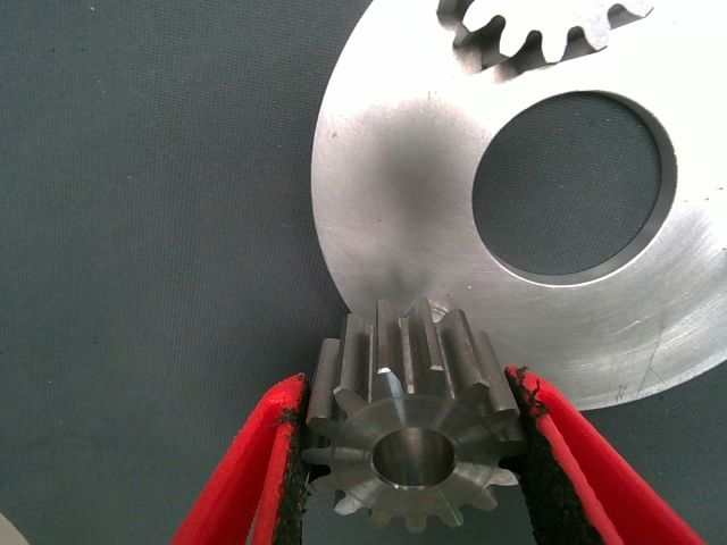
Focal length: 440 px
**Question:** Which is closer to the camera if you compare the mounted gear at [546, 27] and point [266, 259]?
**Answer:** The mounted gear at [546, 27].

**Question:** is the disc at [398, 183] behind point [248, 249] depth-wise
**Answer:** No.

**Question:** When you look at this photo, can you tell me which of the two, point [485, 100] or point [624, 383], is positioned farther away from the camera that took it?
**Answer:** Point [624, 383].

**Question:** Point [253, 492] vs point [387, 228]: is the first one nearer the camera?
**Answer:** Yes.

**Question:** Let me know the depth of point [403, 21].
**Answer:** 100 mm.

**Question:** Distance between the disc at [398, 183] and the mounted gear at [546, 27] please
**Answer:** 49 mm.

